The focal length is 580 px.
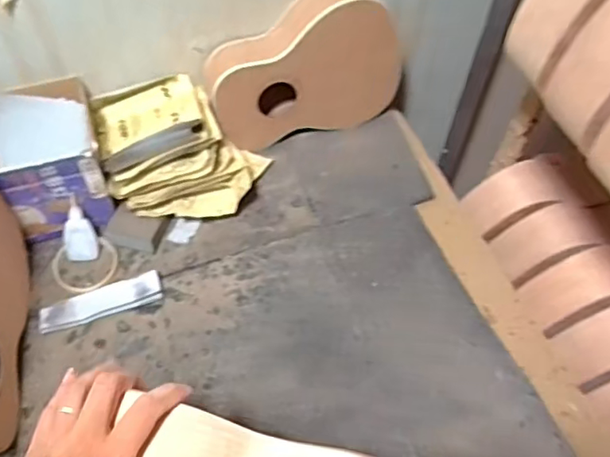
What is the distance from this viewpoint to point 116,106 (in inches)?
31.98

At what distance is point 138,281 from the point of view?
715 mm

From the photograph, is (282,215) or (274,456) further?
(282,215)

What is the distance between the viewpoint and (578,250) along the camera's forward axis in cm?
76.8

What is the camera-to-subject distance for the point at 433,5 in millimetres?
878

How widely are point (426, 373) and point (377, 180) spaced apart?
28.9 centimetres

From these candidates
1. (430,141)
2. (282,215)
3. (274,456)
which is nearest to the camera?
(274,456)

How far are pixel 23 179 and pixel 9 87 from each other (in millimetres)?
154

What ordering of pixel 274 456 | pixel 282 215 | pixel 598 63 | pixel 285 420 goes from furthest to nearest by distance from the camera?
1. pixel 282 215
2. pixel 285 420
3. pixel 598 63
4. pixel 274 456

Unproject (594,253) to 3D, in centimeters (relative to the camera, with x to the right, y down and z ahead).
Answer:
(35.7, 3.3, 76.3)

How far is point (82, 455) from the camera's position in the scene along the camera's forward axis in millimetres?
359

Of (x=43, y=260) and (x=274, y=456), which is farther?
(x=43, y=260)

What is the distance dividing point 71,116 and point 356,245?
42.2cm

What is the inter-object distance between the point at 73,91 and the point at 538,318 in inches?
26.46

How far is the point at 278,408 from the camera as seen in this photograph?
0.647 metres

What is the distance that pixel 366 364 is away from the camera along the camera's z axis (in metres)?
0.681

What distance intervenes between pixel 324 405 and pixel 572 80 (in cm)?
41.6

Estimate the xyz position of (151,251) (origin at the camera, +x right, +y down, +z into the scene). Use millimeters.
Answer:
(-206, 31, 758)

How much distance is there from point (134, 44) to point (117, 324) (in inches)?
14.60

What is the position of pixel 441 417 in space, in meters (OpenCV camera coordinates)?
(0.149, 0.209, 0.641)

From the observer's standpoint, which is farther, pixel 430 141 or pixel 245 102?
pixel 430 141

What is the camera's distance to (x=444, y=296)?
2.390 feet

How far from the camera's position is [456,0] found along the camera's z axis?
2.908ft
